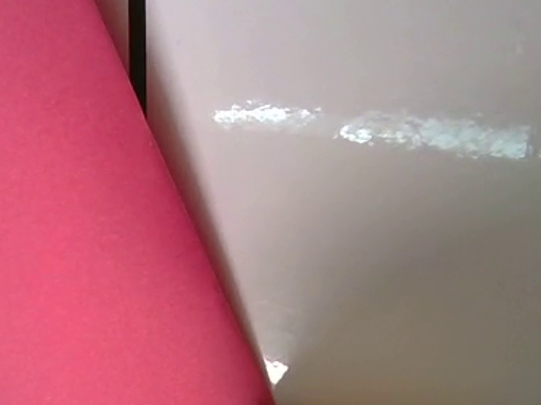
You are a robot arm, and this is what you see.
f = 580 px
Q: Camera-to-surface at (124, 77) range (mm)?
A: 95 mm.
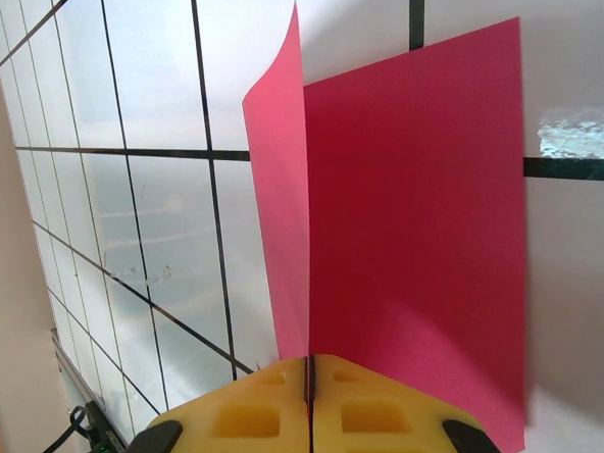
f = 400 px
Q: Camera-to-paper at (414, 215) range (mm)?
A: 103 mm.
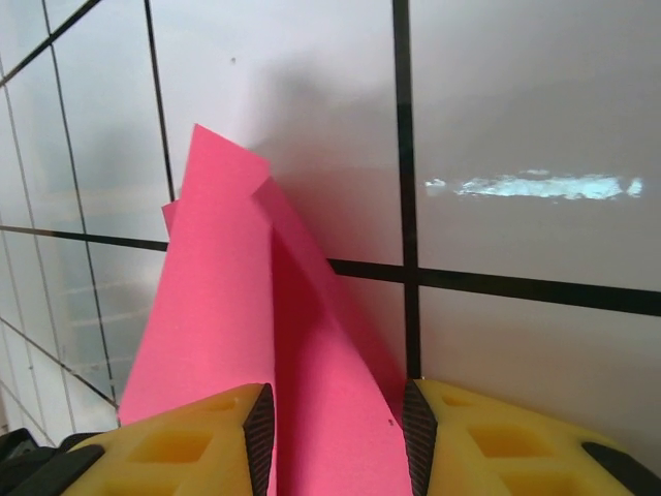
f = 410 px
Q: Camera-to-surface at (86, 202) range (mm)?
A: 210 mm.
